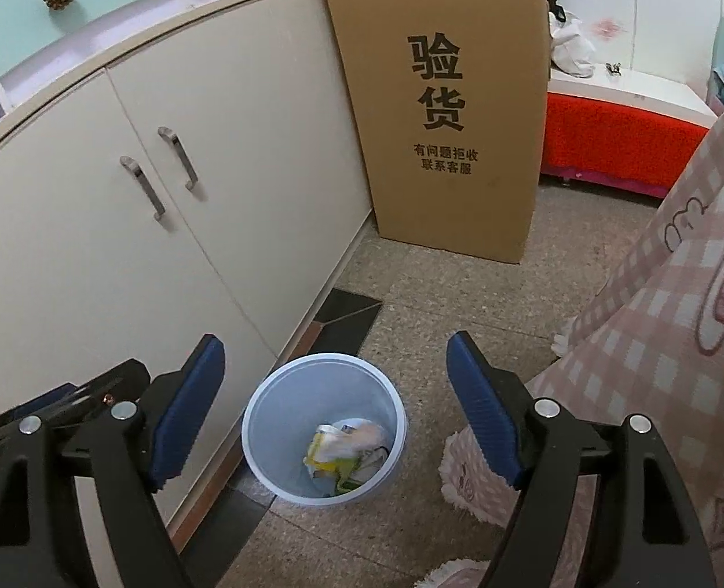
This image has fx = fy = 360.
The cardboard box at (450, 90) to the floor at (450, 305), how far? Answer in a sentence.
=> The distance separating the cardboard box at (450, 90) and the floor at (450, 305) is roughly 51.5 cm.
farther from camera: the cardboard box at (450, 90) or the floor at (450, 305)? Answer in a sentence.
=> Ranking the cardboard box at (450, 90) and the floor at (450, 305) by depth, the farther comes out as the floor.
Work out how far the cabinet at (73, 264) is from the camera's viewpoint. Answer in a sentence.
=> By my estimate, the cabinet at (73, 264) is 32.5 cm from the camera.
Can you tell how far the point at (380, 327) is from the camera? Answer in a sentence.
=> The point at (380, 327) lies at roughly 89.8 cm from the camera.
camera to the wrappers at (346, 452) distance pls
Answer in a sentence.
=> The wrappers at (346, 452) appear at a camera distance of 65.6 cm.
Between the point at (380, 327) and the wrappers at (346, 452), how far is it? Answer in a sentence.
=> The segment joining the wrappers at (346, 452) and the point at (380, 327) has a length of 34.2 cm.
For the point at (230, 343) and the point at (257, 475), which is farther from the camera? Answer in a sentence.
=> Given the point at (230, 343) and the point at (257, 475), the farther one from the lens is the point at (230, 343).
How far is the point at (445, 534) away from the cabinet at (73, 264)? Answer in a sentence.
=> Taking depth into account, the point at (445, 534) and the cabinet at (73, 264) are 75.1 cm apart.
